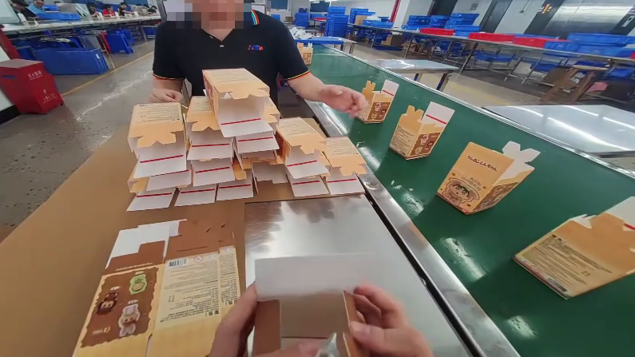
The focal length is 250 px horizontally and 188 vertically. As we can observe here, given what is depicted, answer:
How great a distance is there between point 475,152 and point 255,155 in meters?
0.40

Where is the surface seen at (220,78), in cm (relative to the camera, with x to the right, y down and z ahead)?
(-14.4, -19.3, 32.8)

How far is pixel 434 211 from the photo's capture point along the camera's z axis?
601 mm

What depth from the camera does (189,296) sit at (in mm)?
316

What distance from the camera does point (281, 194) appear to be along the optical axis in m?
0.51

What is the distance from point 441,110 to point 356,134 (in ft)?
0.93

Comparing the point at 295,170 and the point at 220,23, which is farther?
the point at 220,23

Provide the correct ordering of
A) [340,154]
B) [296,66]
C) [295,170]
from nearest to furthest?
[295,170] → [340,154] → [296,66]

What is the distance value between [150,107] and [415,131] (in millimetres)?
558

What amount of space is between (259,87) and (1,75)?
2.82m

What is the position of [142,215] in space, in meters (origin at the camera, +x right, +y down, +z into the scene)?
(-0.301, 0.083, 0.416)

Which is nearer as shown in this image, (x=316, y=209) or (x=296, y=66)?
(x=316, y=209)

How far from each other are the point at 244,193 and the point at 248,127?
203 millimetres

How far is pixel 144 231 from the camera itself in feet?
1.22

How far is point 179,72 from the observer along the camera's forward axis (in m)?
0.73

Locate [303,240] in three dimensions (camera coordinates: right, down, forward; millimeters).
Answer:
(-25, 129, 431)

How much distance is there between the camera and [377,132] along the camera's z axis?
2.786 ft

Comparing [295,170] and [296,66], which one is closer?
[295,170]

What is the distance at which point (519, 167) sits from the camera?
0.46 metres

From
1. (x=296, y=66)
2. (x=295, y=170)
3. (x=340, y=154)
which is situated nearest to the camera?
(x=295, y=170)

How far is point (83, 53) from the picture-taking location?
269.2 centimetres

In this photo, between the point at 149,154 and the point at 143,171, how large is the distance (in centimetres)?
4.7

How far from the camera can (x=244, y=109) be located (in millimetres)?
379
